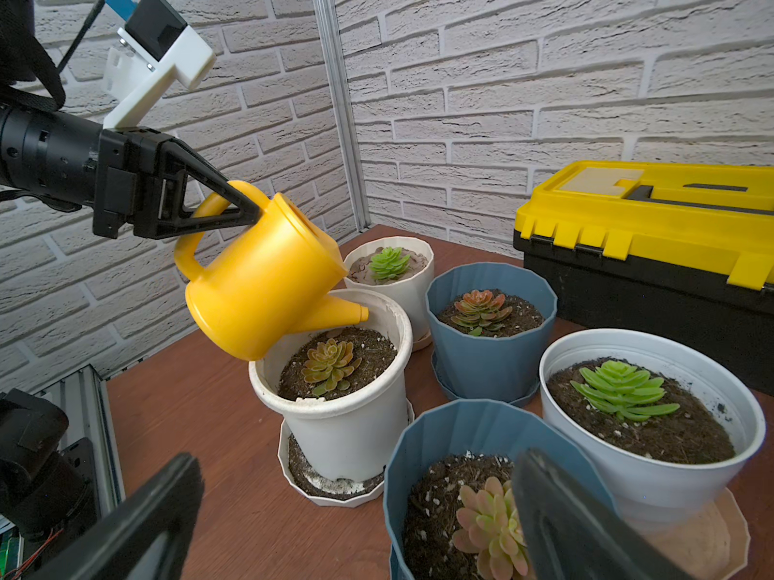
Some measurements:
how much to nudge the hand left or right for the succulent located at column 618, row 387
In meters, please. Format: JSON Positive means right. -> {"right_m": 0.208}
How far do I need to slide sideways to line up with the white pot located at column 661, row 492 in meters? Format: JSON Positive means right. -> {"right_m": 0.196}
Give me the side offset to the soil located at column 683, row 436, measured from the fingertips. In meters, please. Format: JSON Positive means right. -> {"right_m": 0.239}
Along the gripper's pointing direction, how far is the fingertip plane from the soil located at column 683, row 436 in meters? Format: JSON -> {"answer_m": 0.108}
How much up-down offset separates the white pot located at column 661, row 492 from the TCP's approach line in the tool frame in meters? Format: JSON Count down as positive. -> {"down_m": 0.120}
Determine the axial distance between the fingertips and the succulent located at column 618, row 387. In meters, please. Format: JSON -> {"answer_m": 0.139}
